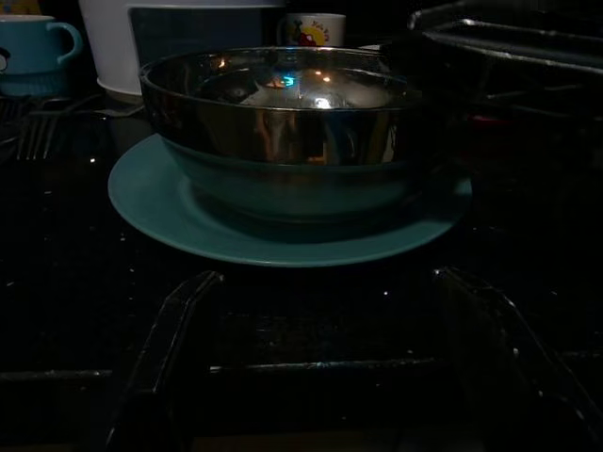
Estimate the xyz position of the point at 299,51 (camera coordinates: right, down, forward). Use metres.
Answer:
(-0.005, -0.118, 0.261)

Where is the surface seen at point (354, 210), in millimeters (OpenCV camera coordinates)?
(21, -5, 170)

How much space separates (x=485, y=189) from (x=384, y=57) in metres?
0.167

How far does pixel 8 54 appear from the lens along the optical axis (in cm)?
41.1

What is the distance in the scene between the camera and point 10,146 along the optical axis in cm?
29.1

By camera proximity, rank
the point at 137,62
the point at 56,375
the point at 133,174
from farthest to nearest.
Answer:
the point at 137,62, the point at 133,174, the point at 56,375

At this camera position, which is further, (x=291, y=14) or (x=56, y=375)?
(x=291, y=14)

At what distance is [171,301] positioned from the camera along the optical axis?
0.271 ft

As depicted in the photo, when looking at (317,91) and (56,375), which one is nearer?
(56,375)

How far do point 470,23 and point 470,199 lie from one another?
0.099m

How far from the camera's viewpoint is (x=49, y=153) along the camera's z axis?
293mm

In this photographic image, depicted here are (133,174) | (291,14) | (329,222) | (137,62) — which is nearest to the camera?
(329,222)

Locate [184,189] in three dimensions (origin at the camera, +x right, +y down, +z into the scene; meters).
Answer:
(-0.074, -0.020, 0.229)

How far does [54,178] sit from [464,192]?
0.265 metres

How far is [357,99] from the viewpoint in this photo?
246mm

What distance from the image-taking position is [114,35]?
0.384 metres

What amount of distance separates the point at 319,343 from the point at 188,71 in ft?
0.567

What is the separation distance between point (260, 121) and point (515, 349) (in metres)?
0.106

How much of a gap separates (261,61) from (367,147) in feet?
0.483

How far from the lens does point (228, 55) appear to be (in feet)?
0.809

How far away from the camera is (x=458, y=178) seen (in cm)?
22.9

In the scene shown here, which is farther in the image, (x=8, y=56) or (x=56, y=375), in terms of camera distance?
(x=8, y=56)

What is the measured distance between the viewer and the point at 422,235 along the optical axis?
7.04 inches
